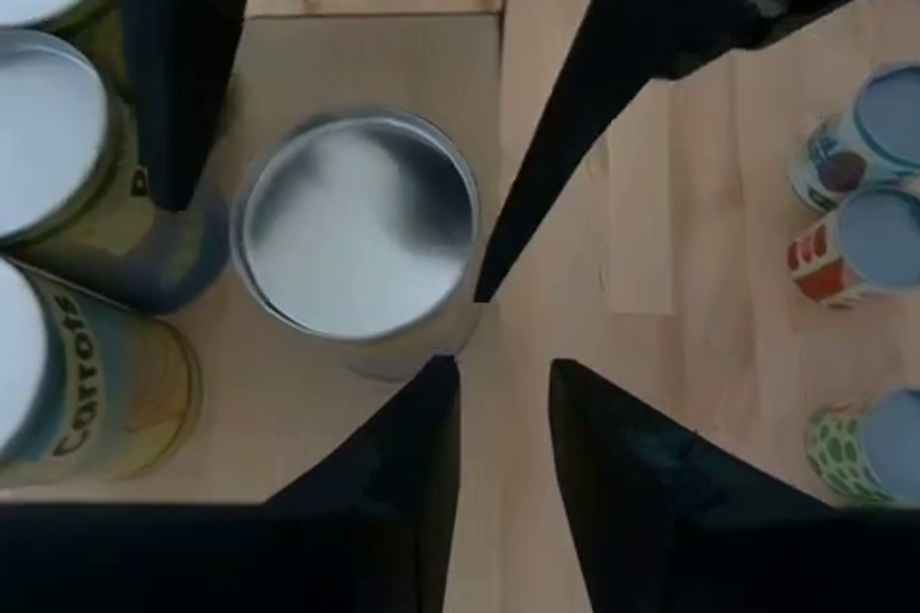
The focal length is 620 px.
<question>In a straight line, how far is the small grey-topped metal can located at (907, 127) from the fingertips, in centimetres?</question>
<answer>35.2cm</answer>
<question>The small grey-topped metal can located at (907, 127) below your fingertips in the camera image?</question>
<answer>no</answer>
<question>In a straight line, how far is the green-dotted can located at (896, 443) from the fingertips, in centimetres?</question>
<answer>32.0cm</answer>
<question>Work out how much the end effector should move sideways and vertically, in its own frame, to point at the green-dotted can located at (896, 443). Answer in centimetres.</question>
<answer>right: 22.3cm; down: 13.7cm</answer>
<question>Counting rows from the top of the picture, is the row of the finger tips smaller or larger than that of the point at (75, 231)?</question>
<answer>larger</answer>
